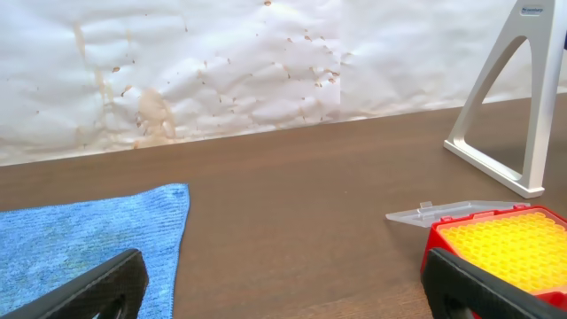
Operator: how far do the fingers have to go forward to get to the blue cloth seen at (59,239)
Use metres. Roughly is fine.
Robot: 0.19 metres.
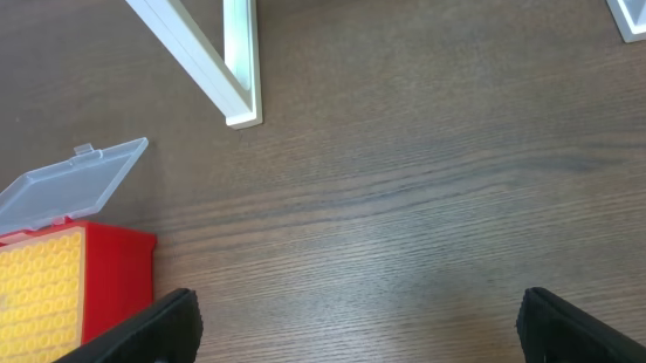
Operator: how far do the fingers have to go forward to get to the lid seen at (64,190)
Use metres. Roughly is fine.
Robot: 0.19 metres.
